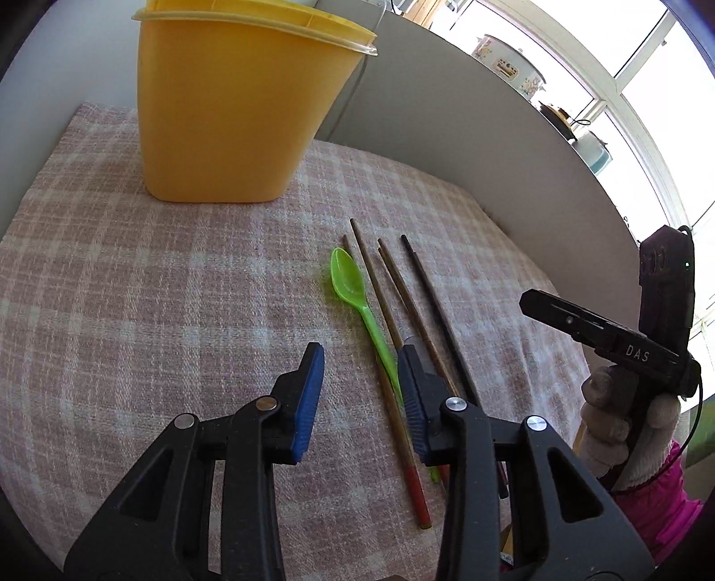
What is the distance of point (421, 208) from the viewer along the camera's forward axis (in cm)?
29.2

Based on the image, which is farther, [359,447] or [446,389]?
[359,447]

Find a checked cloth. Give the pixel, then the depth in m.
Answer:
(156, 291), 0.125 m

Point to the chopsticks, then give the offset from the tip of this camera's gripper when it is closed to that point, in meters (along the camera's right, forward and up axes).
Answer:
(409,300), offset (0.039, 0.073, 0.022)

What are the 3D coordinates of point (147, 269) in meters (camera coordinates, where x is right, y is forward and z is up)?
(-0.123, 0.128, 0.008)

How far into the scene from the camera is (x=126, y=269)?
0.120 metres

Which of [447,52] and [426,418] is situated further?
[447,52]

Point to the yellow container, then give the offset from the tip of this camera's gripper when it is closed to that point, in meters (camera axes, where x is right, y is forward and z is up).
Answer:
(233, 112), offset (-0.065, -0.016, 0.124)

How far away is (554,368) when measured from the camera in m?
0.258

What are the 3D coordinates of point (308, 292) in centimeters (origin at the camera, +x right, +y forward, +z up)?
(-3.1, 17.3, -0.6)

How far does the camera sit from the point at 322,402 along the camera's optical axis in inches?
5.53

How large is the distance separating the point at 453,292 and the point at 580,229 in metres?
0.336

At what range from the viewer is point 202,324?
0.428 feet

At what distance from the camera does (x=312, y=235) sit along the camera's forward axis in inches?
7.82

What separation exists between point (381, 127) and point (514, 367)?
0.403m

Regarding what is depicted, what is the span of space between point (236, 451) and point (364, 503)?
107 millimetres

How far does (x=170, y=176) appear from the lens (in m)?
0.136

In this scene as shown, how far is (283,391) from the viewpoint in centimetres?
8.2

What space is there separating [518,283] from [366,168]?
0.235m

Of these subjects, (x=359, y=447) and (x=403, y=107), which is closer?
(x=359, y=447)

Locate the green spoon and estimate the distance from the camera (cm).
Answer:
(353, 291), 17.8 cm
